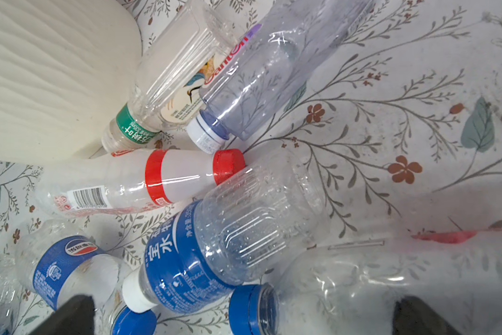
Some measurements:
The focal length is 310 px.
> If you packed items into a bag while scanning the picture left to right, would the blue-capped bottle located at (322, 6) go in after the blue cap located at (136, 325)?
Yes
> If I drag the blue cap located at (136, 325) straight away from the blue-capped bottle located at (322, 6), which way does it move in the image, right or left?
Left
